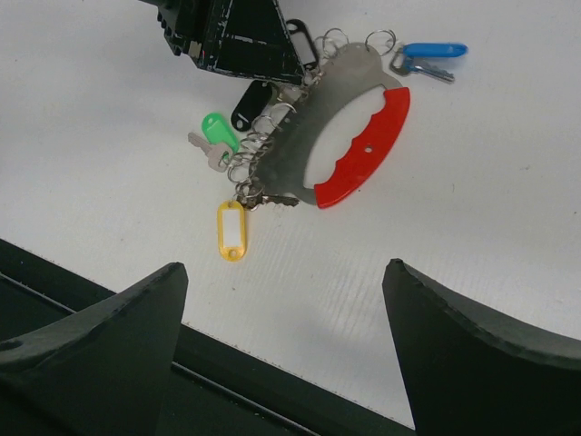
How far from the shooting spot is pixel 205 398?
0.977 feet

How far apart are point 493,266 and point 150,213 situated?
0.911 feet

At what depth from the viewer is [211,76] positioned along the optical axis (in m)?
0.364

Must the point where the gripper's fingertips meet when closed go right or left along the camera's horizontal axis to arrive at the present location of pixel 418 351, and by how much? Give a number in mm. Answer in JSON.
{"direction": "right", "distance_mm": 39}

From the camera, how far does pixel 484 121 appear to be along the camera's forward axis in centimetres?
29.2

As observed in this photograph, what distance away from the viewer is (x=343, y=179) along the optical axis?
0.308 meters

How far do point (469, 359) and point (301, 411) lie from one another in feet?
0.748

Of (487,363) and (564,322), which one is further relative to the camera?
(564,322)

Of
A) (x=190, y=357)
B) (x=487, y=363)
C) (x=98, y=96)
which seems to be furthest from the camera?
(x=98, y=96)

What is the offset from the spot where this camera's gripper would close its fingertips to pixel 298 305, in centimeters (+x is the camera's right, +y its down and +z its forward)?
(0.8, 4.7, 14.7)

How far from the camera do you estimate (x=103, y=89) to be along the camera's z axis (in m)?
0.394

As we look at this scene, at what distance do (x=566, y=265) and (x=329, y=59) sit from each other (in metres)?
0.238

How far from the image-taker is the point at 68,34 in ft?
1.395

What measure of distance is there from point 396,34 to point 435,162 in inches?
4.63

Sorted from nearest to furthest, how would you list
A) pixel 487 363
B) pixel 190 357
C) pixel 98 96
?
1. pixel 487 363
2. pixel 190 357
3. pixel 98 96

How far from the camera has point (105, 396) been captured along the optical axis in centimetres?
8.3

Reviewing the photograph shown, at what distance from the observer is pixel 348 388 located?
0.274m

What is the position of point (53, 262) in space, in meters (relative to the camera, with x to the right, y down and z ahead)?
(-0.222, 0.042, 0.361)

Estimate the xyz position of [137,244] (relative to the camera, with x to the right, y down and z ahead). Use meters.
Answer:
(-0.135, 0.024, 0.343)

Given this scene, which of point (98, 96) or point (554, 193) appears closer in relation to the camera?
point (554, 193)

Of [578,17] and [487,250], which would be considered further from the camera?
[578,17]

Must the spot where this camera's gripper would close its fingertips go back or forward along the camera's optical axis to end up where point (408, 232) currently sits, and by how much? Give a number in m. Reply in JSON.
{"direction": "forward", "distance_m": 0.139}

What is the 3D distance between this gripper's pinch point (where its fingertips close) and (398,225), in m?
0.164

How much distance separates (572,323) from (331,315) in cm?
15.5

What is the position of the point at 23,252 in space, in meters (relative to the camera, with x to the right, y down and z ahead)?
(-0.258, 0.033, 0.373)

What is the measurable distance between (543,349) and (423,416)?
5.3 cm

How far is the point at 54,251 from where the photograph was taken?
36.4 cm
